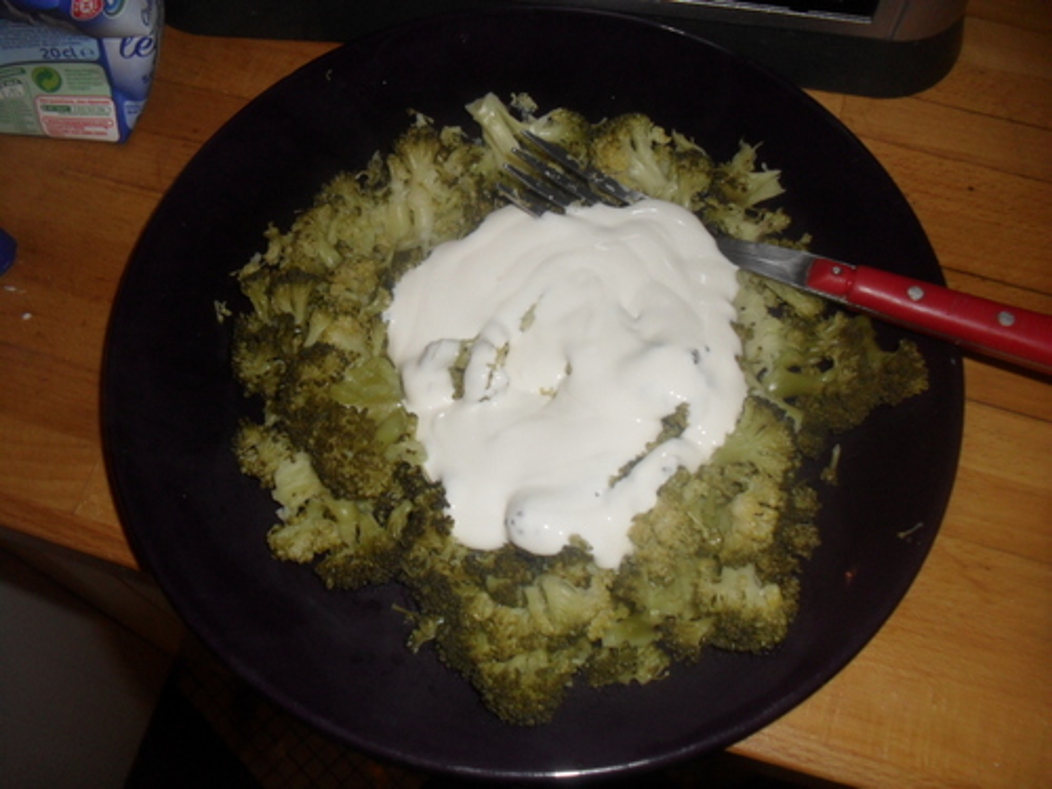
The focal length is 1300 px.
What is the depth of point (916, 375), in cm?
41.1
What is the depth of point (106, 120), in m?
0.50
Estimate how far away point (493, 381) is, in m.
0.41
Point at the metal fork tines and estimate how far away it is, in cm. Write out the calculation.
Location: (558, 179)
Endpoints: (506, 167), (640, 198)
Apparent size = sqrt((640 - 506)**2 + (198 - 167)**2) = 138 px
True size ~ 4.7 cm
Distance from the camera = focal length * true size / apparent size = 1300 * 4.7 / 138 = 44.3 cm
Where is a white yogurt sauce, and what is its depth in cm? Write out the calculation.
Location: (567, 369)
Endpoints: (453, 520), (693, 217)
Apparent size = sqrt((693 - 453)**2 + (520 - 217)**2) = 387 px
True size ~ 12.3 cm
Distance from the camera = focal length * true size / apparent size = 1300 * 12.3 / 387 = 41.3 cm
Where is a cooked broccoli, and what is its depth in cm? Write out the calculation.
Location: (402, 512)
Endpoints: (245, 310), (813, 537)
Apparent size = sqrt((813 - 245)**2 + (537 - 310)**2) = 612 px
True size ~ 19.5 cm
Distance from the camera = focal length * true size / apparent size = 1300 * 19.5 / 612 = 41.4 cm
